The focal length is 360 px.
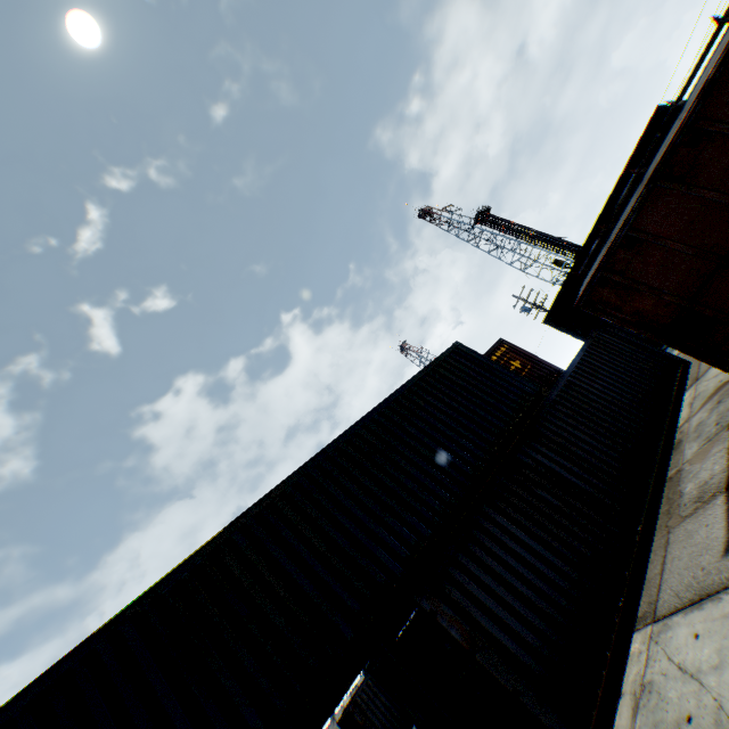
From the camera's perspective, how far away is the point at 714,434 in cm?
745

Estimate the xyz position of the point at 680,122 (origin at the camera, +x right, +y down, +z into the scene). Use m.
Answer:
(5.07, -3.89, 5.85)

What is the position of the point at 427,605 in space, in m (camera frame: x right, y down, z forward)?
(1.01, 3.84, 5.81)

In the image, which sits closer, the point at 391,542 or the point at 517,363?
the point at 391,542

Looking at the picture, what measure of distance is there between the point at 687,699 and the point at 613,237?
23.0ft

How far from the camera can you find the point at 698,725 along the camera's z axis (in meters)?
3.82

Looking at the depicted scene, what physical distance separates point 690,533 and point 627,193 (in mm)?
6633

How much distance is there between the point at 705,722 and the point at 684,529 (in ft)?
11.2

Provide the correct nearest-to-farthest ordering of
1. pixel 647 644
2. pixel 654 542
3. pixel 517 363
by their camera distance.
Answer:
pixel 647 644, pixel 654 542, pixel 517 363

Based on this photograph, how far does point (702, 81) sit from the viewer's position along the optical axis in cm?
567

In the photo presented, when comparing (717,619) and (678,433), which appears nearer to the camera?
(717,619)

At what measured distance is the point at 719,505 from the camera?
5832 millimetres

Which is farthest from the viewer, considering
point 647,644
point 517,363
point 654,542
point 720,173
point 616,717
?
point 517,363

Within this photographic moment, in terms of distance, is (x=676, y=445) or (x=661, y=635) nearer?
(x=661, y=635)

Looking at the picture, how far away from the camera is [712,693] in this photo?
3898 mm

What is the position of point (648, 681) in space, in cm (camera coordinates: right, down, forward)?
(380, 425, 488)

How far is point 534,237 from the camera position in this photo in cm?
5159

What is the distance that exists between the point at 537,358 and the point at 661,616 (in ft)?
37.5

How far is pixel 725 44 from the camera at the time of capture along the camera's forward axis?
525 centimetres

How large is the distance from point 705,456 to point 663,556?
2322 millimetres

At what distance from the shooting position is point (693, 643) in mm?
4574

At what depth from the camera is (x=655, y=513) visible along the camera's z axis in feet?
25.2

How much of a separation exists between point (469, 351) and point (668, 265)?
515cm
